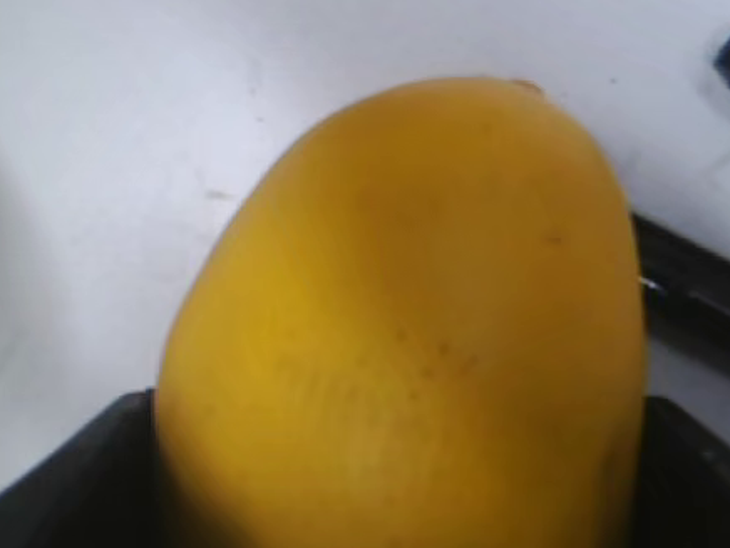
**is the surface at (672, 5) further away than 11 inches from cam**
no

**Quick sanity check: the surface at (7, 258) more than 10 inches out from the camera?**
no

**Give a pixel on a mango, and its distance along the optical axis in inches.**
(406, 367), 3.2 inches

